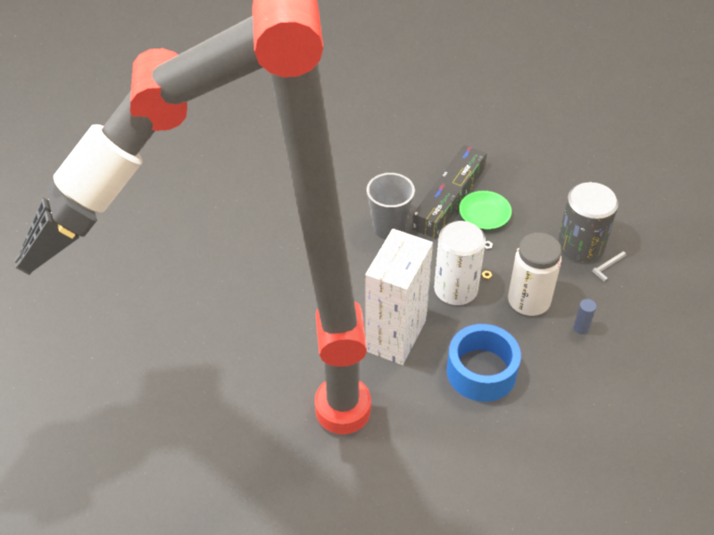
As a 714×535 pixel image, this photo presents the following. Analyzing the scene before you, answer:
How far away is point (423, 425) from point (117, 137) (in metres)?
0.582

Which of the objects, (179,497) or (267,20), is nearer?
(267,20)

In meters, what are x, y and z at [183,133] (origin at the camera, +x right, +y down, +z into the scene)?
(-0.305, -0.236, 1.675)

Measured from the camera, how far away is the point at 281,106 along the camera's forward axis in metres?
0.868

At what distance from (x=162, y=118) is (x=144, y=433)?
50.2 cm

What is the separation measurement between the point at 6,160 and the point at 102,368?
19.28 inches

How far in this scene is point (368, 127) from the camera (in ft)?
5.523

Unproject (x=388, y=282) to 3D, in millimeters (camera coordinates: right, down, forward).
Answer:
(41, 19, 1232)

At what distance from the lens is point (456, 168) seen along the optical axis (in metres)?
1.561

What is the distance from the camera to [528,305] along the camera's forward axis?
4.563 feet

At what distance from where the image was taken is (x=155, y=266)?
4.855 ft

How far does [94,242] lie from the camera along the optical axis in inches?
59.53

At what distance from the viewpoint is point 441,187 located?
5.028 ft

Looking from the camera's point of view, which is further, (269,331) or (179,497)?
(269,331)

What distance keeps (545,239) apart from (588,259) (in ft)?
0.500

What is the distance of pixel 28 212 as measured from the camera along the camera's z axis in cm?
155.4

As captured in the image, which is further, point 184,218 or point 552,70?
point 552,70
